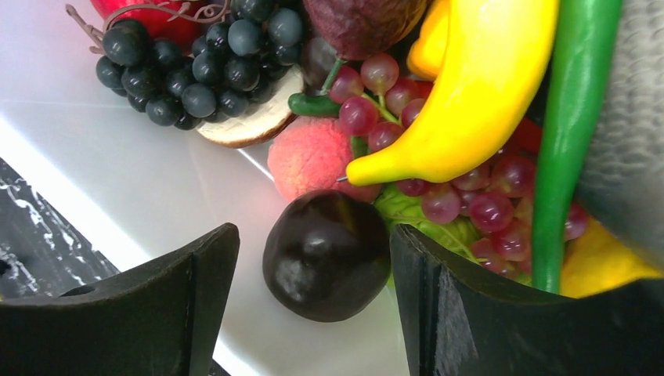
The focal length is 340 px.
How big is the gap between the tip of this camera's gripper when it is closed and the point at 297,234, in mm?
8

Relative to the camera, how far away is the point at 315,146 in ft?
0.587

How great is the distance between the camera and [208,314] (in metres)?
0.113

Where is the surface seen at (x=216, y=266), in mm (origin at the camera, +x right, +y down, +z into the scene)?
(-42, 27, 121)

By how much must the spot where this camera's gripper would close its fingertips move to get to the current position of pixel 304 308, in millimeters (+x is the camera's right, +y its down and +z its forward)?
(-4, 35, 3)

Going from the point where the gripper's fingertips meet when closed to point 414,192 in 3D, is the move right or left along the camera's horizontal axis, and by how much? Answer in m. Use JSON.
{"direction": "right", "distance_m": 0.047}

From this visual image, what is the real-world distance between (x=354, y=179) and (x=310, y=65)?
0.227 feet

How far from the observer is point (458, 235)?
173mm

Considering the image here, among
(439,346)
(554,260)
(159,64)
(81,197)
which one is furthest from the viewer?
(159,64)

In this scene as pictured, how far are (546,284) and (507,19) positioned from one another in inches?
3.92

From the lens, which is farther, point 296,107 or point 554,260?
point 296,107

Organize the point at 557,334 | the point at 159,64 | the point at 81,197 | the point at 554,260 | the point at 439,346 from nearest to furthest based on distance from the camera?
the point at 557,334
the point at 439,346
the point at 554,260
the point at 81,197
the point at 159,64

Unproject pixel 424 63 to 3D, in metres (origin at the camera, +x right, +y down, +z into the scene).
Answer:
(0.041, -0.057, 0.150)

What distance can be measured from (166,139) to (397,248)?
15.7 centimetres

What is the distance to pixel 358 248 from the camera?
0.149m

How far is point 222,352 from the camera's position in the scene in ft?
0.462

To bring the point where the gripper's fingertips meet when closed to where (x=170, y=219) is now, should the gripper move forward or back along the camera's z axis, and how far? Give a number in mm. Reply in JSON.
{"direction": "forward", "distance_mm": 20}

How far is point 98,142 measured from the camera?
0.176m

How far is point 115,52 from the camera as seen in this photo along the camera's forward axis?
0.166 meters

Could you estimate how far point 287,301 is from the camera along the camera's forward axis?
154 millimetres

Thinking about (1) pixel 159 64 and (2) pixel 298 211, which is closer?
(2) pixel 298 211

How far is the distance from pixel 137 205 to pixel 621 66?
0.200 meters

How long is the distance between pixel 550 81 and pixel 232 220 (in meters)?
0.161

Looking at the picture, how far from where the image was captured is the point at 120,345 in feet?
0.211

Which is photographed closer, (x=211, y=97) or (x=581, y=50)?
(x=581, y=50)

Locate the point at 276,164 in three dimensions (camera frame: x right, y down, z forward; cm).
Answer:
(-3.2, -1.5, 19.4)

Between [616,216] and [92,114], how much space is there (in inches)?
9.73
